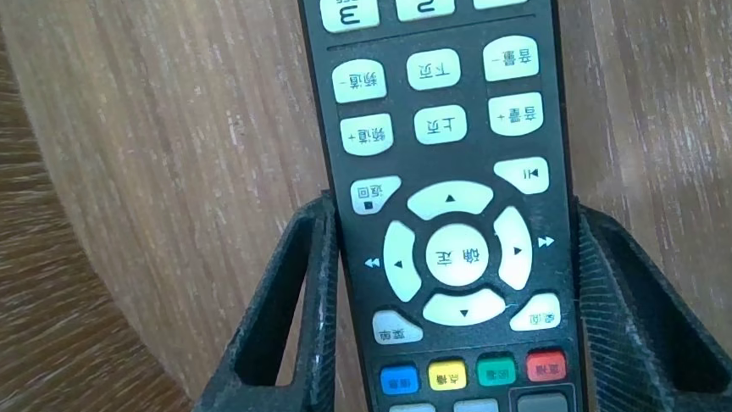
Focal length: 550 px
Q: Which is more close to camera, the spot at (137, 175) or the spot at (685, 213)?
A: The spot at (685, 213) is closest.
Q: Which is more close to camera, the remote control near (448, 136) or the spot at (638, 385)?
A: The spot at (638, 385) is closest.
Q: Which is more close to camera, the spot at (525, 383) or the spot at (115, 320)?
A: The spot at (525, 383) is closest.
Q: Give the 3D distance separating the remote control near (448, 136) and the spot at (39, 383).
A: I'd say 10.8 cm.
